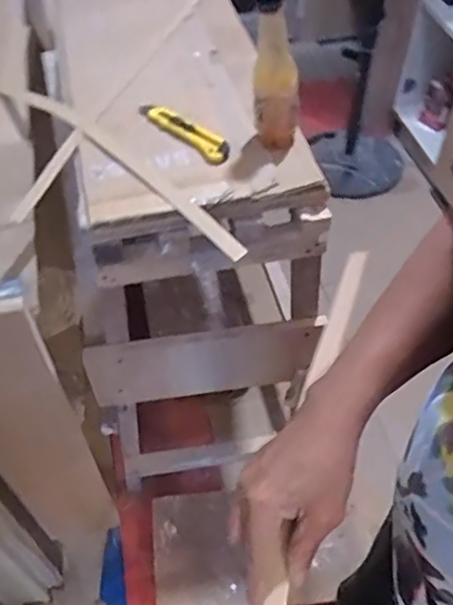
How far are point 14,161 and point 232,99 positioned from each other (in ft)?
1.199

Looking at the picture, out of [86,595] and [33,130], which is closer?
[33,130]

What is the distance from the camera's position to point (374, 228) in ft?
7.240

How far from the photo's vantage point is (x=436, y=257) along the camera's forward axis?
472mm

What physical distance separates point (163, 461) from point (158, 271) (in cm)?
62.3

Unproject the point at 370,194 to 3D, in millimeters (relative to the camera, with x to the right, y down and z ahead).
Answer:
(528, -394, 2234)

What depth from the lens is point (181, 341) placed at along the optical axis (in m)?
0.976

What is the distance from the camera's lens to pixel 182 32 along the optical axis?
988mm

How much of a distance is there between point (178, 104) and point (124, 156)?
0.113 metres

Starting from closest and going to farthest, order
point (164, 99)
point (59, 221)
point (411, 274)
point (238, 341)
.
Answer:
point (411, 274) → point (164, 99) → point (238, 341) → point (59, 221)

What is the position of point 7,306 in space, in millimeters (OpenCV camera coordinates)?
(-270, 5, 721)

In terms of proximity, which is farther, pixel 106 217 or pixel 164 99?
pixel 164 99

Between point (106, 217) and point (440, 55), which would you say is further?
point (440, 55)

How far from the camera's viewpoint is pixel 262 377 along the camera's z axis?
1.074m

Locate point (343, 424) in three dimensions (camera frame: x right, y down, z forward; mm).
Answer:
(87, 91, 445)

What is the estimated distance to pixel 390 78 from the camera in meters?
2.193

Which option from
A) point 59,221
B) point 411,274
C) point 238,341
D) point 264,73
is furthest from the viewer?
point 59,221

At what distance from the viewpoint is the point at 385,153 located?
2.212 metres

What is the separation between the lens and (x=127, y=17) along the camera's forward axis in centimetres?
102.3

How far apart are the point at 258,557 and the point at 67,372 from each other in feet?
2.542

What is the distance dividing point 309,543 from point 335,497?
0.140 feet

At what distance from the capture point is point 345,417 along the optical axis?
446mm

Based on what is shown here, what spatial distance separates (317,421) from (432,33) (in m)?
1.923
